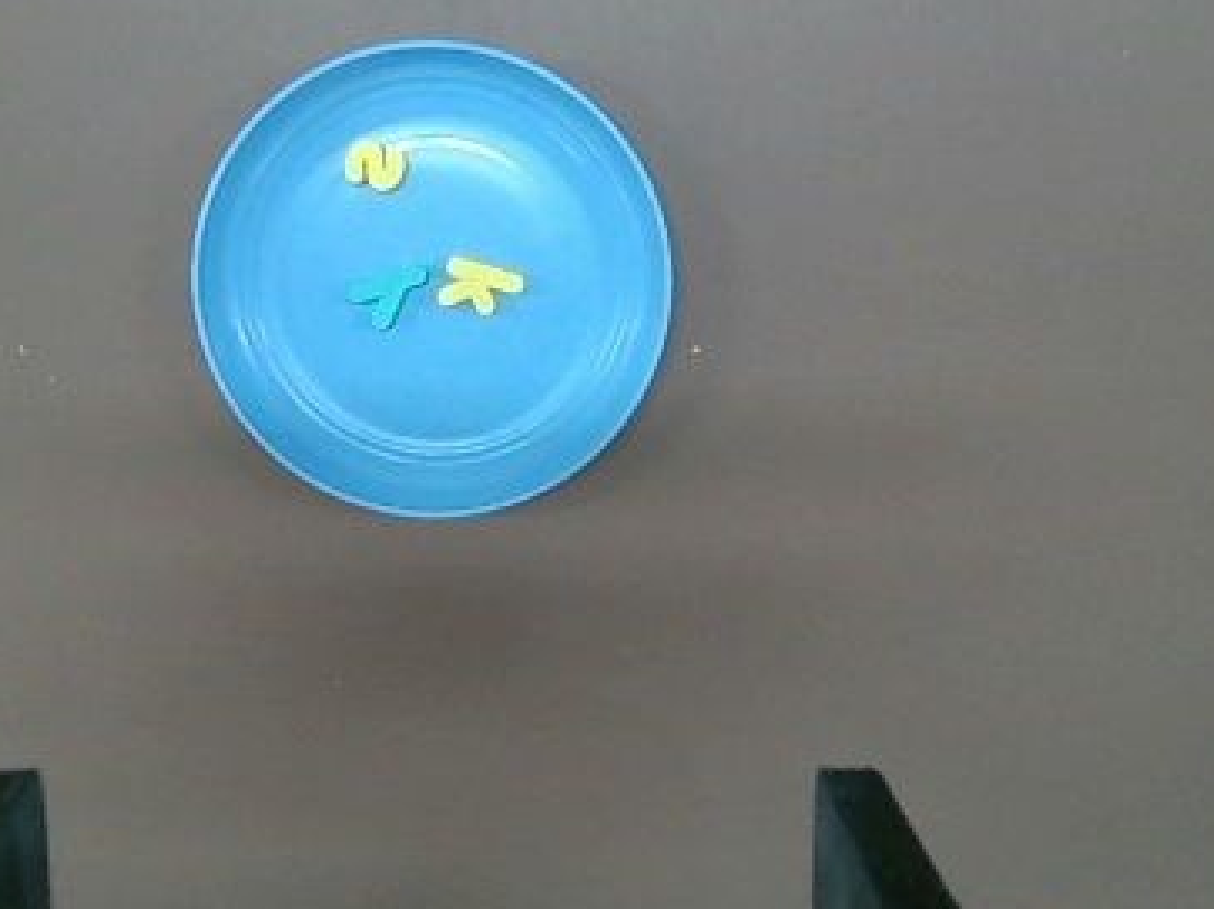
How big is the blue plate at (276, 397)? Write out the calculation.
True span ≈ 20.0 cm
Edges: (189, 280), (675, 280)
Span in the image = 675 - 189 = 486 px
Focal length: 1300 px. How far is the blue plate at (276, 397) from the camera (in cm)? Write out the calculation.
Distance from the camera = focal length * true span / span in the image = 1300 * 20.0 / 486 = 53.5 cm
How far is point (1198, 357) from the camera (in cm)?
55.4
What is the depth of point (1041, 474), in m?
0.56
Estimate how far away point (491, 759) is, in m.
0.58
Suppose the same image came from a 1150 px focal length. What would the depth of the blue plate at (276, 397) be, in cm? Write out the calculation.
Distance from the camera = focal length * true span / span in the image = 1150 * 20.0 / 486 = 47.3 cm
